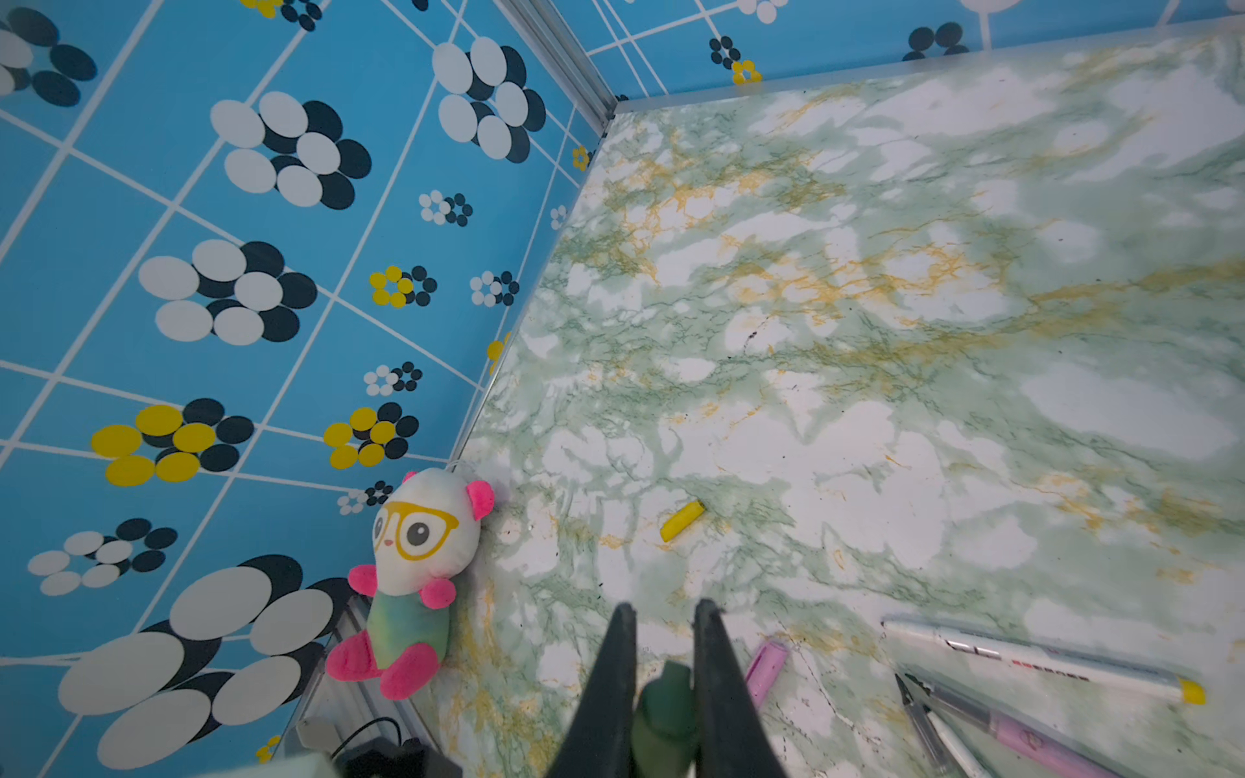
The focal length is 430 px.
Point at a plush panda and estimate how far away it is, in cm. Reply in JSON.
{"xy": [422, 539], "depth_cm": 41.2}
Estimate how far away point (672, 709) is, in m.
0.07
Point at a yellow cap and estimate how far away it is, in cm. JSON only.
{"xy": [682, 520], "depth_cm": 34.8}
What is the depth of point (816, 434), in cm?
32.3
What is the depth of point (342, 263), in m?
0.46
